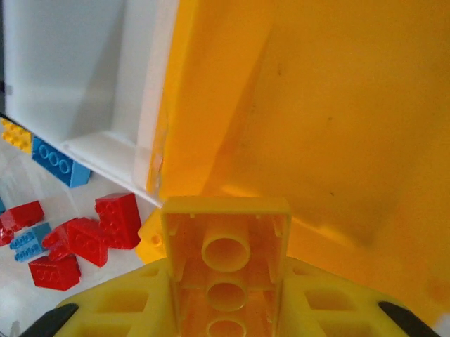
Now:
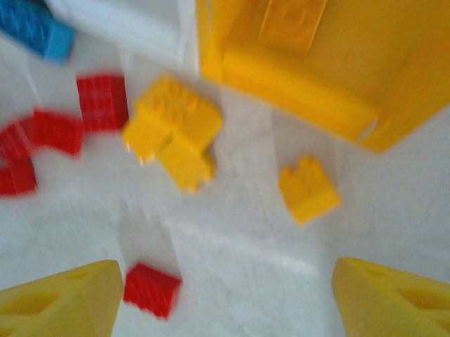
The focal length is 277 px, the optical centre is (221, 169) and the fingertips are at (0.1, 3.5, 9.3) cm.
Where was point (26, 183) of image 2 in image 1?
[70, 276]
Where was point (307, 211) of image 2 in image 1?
out of view
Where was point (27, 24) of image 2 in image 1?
[58, 163]
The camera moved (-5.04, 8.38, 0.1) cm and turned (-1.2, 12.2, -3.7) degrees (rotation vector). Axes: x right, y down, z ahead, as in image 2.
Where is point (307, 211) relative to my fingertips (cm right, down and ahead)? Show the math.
Match in image 1: out of view, so can't triangulate
Estimated depth ≈ 17.5 cm
Right of the camera = (x - centre x) · depth / focal length = (307 - 221) · 17.5 / 277 = 5.4 cm
Down from the camera = (y - centre y) · depth / focal length = (211 - 169) · 17.5 / 277 = 2.7 cm
Offset = (right, down, depth) - fingertips = (5.4, 2.7, 17.5) - (0.1, 3.5, 9.3) = (5.3, -0.8, 8.2) cm
Between the fingers? no
